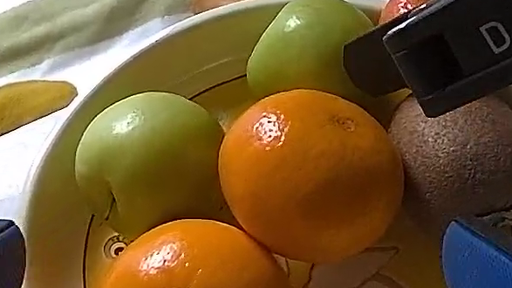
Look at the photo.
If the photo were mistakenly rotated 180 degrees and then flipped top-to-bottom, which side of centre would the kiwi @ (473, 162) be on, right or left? left
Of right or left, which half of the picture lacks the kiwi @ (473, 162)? left
